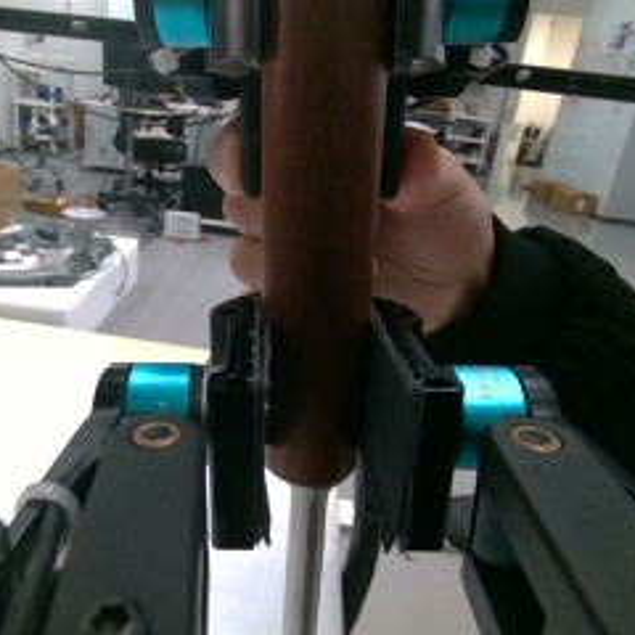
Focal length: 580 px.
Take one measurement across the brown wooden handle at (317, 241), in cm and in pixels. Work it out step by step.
True size ≈ 1.7 cm
Opposite edges: (265, 240), (371, 244)
Size in pixels = √((371 - 265)² + (244 - 240)²) = 106 px
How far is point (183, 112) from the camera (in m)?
3.664
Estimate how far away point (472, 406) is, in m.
0.080
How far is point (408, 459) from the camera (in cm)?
7.8
